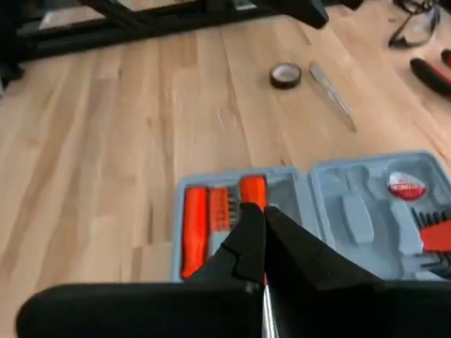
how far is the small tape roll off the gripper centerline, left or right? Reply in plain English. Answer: Something like 5.7 cm right.
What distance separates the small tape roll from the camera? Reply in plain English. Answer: Close to 42.2 cm.
